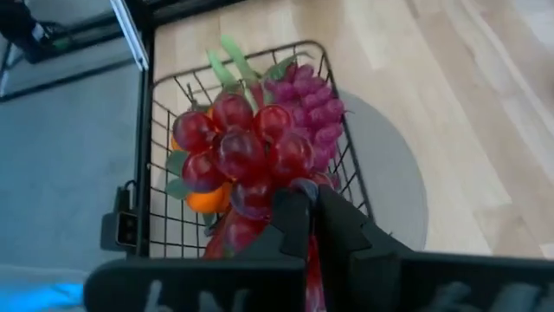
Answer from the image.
Q: Verify: pixel 538,233 has smaller depth from the camera than pixel 540,68. Reply YES or NO.
A: YES.
Q: in the picture how much farther away pixel 67,165 is than pixel 511,178
A: 1192 mm.
Q: Looking at this photo, what's the depth of pixel 362,159?
A: 387 mm.
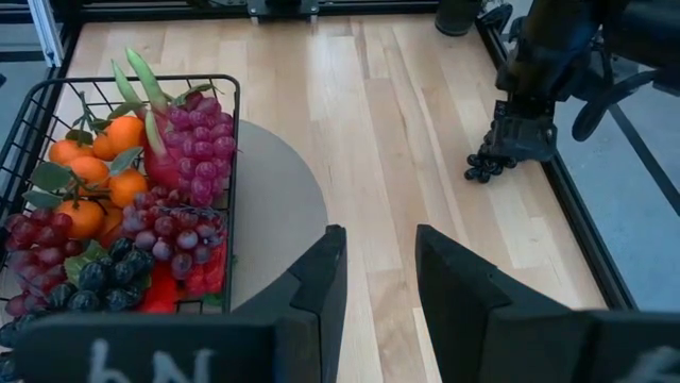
Q: Verify: pixel 517,56 has smaller depth from the camera than pixel 540,278. Reply YES or NO.
A: YES.
Q: in the picture how much farther away pixel 245,105 is than pixel 325,287
A: 463 mm.
Q: Looking at this photo, what's the depth of pixel 548,285?
A: 423 mm.
